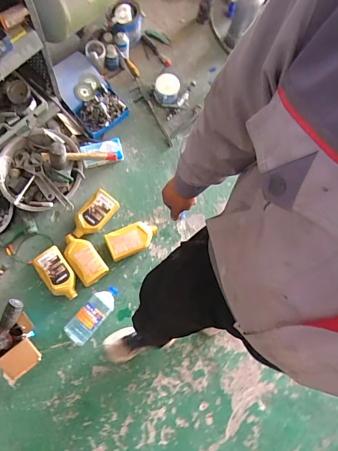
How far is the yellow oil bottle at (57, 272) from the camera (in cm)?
138.7
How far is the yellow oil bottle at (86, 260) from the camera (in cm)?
140.1
